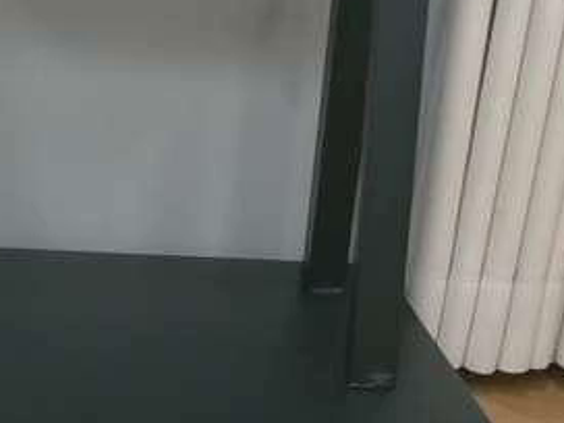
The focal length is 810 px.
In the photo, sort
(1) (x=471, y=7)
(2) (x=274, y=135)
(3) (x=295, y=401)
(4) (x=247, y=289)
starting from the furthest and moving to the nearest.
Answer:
(2) (x=274, y=135) > (4) (x=247, y=289) > (1) (x=471, y=7) > (3) (x=295, y=401)

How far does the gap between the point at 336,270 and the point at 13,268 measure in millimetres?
331

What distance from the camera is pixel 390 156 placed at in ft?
2.095

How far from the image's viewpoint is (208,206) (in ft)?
3.084

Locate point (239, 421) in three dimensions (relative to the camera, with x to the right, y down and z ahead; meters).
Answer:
(-0.031, 0.156, 0.596)

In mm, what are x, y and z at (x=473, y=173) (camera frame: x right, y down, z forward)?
(189, -37, 795)

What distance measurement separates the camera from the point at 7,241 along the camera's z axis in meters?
0.925

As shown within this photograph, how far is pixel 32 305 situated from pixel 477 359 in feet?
1.468

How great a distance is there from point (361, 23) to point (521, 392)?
42.3cm

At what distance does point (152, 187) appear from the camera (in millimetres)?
927

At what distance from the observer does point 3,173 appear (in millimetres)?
906

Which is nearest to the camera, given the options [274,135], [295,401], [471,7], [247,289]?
[295,401]

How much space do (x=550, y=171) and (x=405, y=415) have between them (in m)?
0.317

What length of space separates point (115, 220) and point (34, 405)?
367 mm

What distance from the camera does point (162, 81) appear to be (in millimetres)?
896

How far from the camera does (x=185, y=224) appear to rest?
942mm

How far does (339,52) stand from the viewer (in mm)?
789

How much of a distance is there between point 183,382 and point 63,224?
1.151 feet

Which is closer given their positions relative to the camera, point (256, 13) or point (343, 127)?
point (343, 127)

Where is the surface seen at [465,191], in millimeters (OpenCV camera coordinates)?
(182, -19, 801)

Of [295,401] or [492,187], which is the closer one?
[295,401]

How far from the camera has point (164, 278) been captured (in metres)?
0.854

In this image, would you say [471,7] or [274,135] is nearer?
[471,7]
